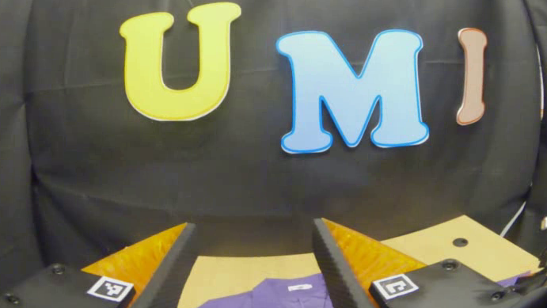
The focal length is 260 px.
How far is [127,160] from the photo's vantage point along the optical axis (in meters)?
0.656

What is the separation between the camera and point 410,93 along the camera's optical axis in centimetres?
58.4

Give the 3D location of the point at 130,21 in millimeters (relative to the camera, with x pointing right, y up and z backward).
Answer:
(-433, 433, -570)

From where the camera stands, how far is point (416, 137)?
616 millimetres

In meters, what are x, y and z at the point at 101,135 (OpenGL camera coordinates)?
(-0.519, 0.039, -0.642)

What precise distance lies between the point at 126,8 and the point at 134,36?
140 mm

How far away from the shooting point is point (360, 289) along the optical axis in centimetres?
8.2

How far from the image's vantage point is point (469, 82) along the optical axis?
0.572 m

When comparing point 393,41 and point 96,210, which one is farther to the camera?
point 96,210

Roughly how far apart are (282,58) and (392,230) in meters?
0.667

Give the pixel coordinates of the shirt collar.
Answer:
(294, 304)

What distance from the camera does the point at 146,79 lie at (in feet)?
2.006

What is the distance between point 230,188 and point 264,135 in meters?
0.182

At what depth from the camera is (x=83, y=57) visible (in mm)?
594

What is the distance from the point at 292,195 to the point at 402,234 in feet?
1.388

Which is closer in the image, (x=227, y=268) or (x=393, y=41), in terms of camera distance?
(x=393, y=41)

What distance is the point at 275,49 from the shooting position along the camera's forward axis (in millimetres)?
583
